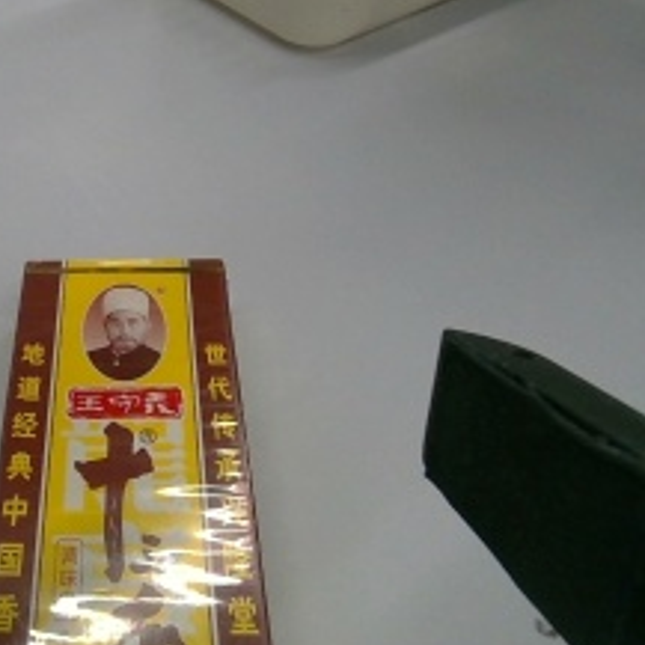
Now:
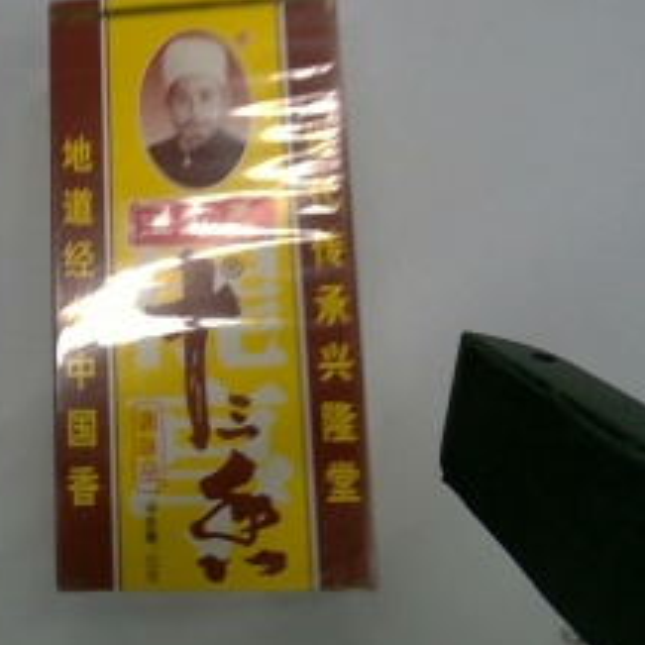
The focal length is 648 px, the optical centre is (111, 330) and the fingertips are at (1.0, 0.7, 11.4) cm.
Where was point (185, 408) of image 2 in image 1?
[102, 545]
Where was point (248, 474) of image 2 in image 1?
[157, 606]
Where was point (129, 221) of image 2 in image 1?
[68, 400]
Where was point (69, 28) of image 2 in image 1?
[39, 276]
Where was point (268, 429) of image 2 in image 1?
[175, 566]
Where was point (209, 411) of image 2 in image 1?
[124, 548]
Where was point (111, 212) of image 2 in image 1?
[55, 393]
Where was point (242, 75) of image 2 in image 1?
[159, 312]
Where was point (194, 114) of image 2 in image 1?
[124, 333]
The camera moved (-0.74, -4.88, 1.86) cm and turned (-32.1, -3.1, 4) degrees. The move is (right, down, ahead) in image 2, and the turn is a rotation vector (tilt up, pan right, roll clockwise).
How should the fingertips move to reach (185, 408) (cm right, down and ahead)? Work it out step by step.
In image 1: (102, 545)
Lens distortion: small
Corrected for the turn = (102, 545) rotated by (32.1, 3.1, -4) degrees = (140, 171)
Disparity in y = 171 − 408 = -237 px
Pixels from centre = 171 − 330 = -159 px
Depth = (focal length × move down − pixels from centre × move ahead) ÷ disparity = (648 × (-4.88) − (-159) × 1.86) ÷ (-237) = (-3162.24 − (-295.74)) ÷ (-237) = -2866.5 ÷ (-237) = 12.1 cm
Right of the camera = (x − centre x) × depth ÷ focal length = (185 − 111) × 12.1 ÷ 648 = 1.4 cm
Down from the camera = (y − centre y) × depth ÷ focal length = (408 − 330) × 12.1 ÷ 648 = 1.5 cm
From the fingertips = (right, down, depth) − fingertips = (1.4, 1.5, 12.1) − (1.0, 0.7, 11.4) = (0.4, 0.8, 0.7) cm
Is that point where the fingertips would close? yes
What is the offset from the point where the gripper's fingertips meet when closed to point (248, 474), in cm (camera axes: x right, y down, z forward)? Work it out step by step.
In image 1: (157, 606)
Lens distortion: small
Corrected for the turn = (157, 606) rotated by (32.1, 3.1, -4) degrees = (195, 223)
Disparity in y = 223 − 474 = -251 px
Pixels from centre = 223 − 330 = -107 px
Depth = (focal length × move down − pixels from centre × move ahead) ÷ disparity = (648 × (-4.88) − (-107) × 1.86) ÷ (-251) = (-3162.24 − (-199.02)) ÷ (-251) = -2963.22 ÷ (-251) = 11.8 cm
Right of the camera = (x − centre x) × depth ÷ focal length = (248 − 111) × 11.8 ÷ 648 = 2.5 cm
Down from the camera = (y − centre y) × depth ÷ focal length = (474 − 330) × 11.8 ÷ 648 = 2.6 cm
From the fingertips = (right, down, depth) − fingertips = (2.5, 2.6, 11.8) − (1.0, 0.7, 11.4) = (1.5, 1.9, 0.4) cm
Is that point where the fingertips would close? no
